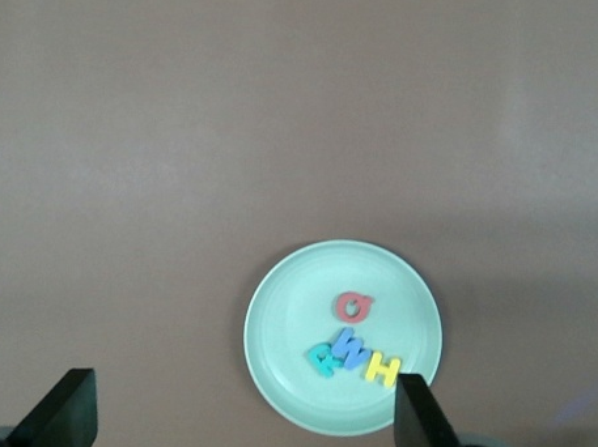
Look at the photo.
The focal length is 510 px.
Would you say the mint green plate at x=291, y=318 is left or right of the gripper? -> right
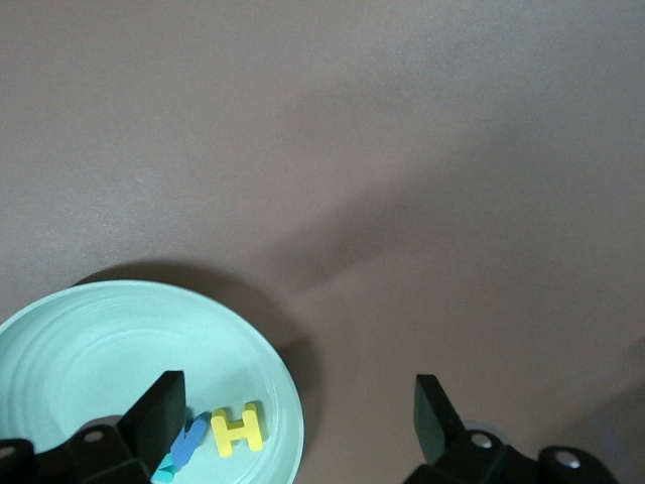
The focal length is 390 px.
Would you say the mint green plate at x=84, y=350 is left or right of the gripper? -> left
